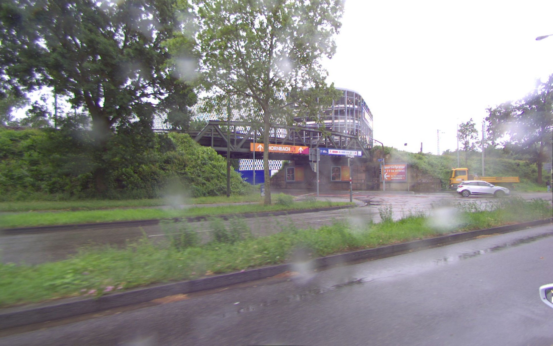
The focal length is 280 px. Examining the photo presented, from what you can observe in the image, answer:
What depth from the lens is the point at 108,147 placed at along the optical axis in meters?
18.5

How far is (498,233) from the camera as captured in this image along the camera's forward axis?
7349mm

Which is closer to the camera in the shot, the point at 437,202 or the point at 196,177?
the point at 437,202

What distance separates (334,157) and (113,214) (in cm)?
4220

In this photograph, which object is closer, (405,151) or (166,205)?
(166,205)

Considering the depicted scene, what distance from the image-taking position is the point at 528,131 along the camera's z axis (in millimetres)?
53161

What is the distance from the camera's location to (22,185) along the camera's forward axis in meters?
19.2

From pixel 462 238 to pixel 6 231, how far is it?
12739mm

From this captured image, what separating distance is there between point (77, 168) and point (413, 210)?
2022 cm

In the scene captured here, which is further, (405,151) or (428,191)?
(405,151)

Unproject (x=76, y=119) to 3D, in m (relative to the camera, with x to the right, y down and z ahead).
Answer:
(-13.39, -3.52, 18.77)

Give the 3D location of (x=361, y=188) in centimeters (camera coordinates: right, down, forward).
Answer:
(1118, 176, 3832)

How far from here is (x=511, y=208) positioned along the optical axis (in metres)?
10.0

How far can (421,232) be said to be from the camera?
21.5 feet

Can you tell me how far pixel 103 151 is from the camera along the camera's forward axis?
59.1 ft

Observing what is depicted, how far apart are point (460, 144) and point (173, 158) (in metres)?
50.4

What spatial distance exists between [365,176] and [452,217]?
3925 centimetres

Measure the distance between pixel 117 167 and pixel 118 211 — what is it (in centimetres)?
1338

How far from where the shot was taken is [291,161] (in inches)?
2039

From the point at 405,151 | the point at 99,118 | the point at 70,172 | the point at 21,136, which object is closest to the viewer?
the point at 99,118

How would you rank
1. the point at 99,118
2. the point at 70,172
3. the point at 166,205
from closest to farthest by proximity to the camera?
the point at 166,205 → the point at 99,118 → the point at 70,172

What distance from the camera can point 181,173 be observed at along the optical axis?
82.0 feet

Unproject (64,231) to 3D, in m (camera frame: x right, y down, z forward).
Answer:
(-7.01, 1.78, 9.28)
